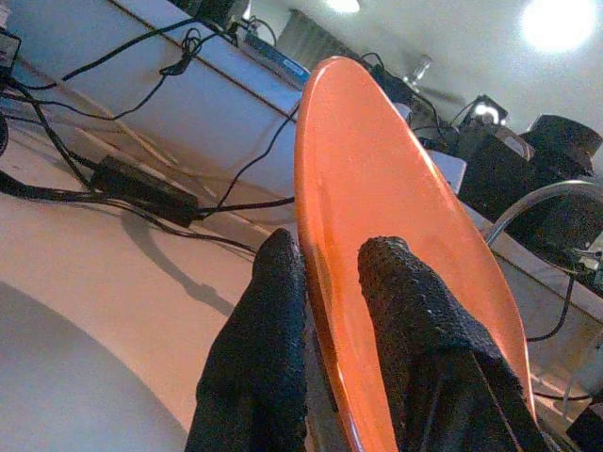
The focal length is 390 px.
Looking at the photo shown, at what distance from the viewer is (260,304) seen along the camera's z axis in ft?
0.23

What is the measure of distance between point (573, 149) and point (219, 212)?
2.378 ft

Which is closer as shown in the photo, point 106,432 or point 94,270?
point 106,432

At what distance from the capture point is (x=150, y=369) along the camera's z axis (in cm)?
25.3

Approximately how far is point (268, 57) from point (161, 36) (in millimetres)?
144

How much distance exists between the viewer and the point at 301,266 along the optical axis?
0.287 feet

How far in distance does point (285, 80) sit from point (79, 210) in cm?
29.1

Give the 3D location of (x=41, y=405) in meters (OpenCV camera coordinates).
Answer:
(-0.136, 0.092, 0.192)

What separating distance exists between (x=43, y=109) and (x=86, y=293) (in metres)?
0.32

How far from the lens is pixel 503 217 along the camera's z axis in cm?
57.9

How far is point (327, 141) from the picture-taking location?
0.522 feet

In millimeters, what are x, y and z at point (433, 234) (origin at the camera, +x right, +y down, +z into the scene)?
(84, 5, 248)

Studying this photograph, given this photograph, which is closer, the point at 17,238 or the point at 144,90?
the point at 17,238

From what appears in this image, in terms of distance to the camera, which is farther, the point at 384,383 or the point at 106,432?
the point at 106,432

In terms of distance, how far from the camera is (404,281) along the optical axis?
3.09 inches

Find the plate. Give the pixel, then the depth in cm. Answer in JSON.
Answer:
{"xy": [376, 189], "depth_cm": 19.6}

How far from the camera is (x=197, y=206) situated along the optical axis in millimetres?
515

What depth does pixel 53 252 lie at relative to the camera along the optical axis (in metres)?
0.30
